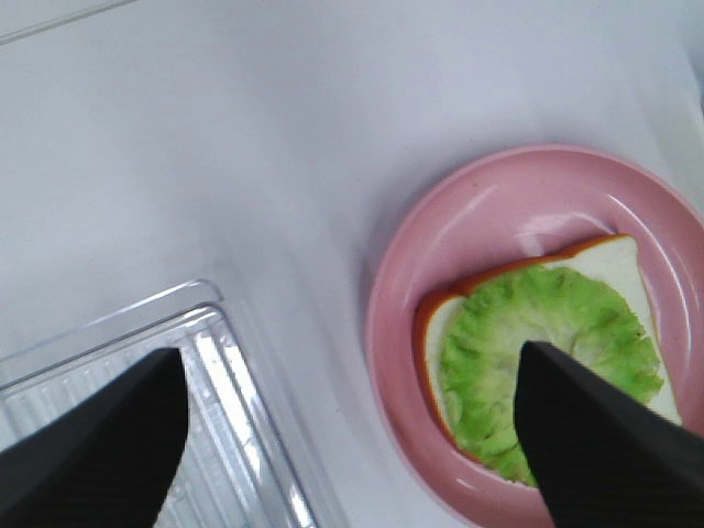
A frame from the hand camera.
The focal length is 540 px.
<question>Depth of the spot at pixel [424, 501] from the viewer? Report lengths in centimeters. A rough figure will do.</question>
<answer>~30 cm</answer>
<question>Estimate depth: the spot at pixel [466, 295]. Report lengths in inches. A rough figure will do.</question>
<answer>~11 in</answer>
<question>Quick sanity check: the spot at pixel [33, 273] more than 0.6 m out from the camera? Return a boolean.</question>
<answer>False</answer>
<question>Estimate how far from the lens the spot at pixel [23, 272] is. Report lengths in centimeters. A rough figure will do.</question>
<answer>~28 cm</answer>
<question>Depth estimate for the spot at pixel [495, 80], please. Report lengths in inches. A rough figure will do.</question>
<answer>~12 in</answer>
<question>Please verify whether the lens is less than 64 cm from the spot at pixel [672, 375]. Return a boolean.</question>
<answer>True</answer>
